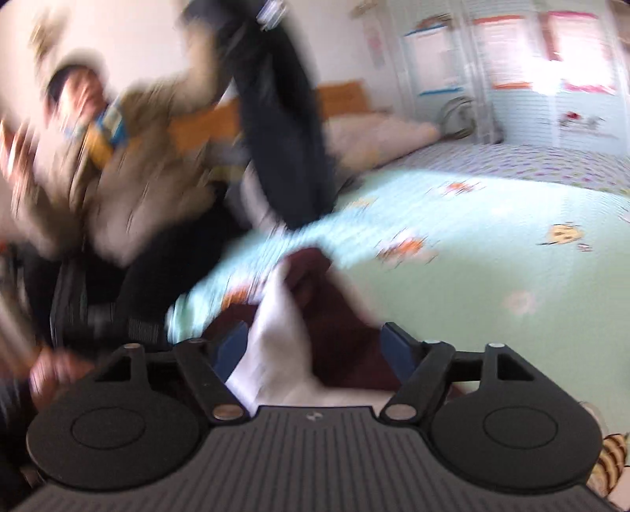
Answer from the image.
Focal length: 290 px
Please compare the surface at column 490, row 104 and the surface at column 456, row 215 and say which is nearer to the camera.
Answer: the surface at column 456, row 215
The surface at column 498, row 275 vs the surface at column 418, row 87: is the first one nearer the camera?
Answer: yes
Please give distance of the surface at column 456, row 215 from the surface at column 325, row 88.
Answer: about 1.70 meters
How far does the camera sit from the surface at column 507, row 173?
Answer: about 0.74 meters
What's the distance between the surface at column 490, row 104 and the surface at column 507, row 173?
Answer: about 1.88 meters
